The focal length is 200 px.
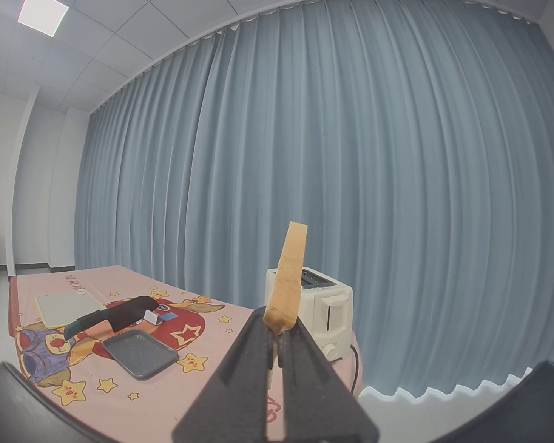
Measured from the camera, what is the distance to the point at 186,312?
0.532 m

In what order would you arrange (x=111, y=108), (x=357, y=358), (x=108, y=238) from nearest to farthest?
(x=357, y=358), (x=108, y=238), (x=111, y=108)

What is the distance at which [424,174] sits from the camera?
82.4 centimetres

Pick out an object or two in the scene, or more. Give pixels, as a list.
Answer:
- bread [287, 277]

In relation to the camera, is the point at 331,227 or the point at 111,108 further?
the point at 111,108

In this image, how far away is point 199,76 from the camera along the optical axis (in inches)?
54.48

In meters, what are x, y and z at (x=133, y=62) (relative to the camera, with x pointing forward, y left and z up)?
(1.585, 1.741, 1.890)

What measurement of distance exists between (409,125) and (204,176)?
1.303 meters

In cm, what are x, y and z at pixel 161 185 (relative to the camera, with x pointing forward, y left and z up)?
(146.5, 96.0, 28.6)

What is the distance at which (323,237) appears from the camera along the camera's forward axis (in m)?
1.028

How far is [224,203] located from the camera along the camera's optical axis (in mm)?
1255

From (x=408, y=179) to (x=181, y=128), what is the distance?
1.632m

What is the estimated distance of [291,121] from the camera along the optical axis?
1.091 metres

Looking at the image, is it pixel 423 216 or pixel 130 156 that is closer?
pixel 423 216

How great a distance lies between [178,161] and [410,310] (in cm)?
180.9

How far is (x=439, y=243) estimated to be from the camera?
31.40 inches

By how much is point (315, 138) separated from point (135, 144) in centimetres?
184.8

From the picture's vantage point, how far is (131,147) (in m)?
1.706
